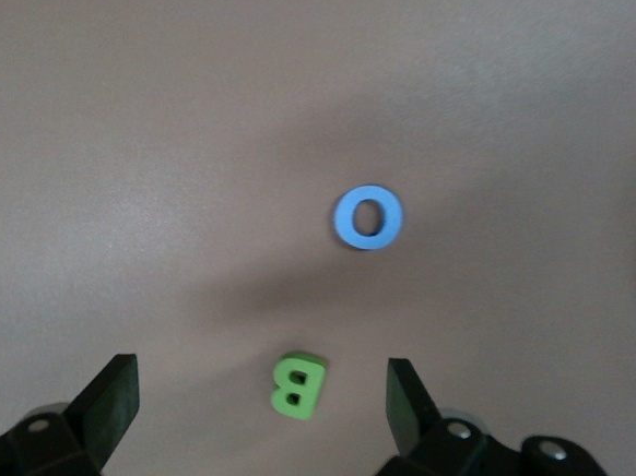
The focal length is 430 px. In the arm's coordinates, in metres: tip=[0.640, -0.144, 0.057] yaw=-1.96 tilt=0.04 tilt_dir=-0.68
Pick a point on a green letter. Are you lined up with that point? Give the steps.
Green letter: pixel (299, 371)
Going straight down, the gripper lands at: (269, 330)
Offset right in the picture ≈ 0.016 m
Offset up in the picture ≈ -0.023 m
Picture right, in the arm's axes = (cos(yaw), sin(yaw)) = (cos(-1.96), sin(-1.96)) = (-0.379, -0.925)
Picture up, in the arm's axes = (-sin(yaw), cos(yaw)) = (0.925, -0.379)
Move = offset right * picture right + offset up * picture up = 0.016 * (-0.379, -0.925) + (-0.023) * (0.925, -0.379) = (-0.027, -0.006) m
New position = tip + move = (0.640, -0.144) + (-0.027, -0.006) = (0.613, -0.150) m
Length of the move = sqrt((-0.027)^2 + (-0.006)^2) = 0.028 m
Lined up (within 0.02 m)? 0.028 >= 0.02, so no
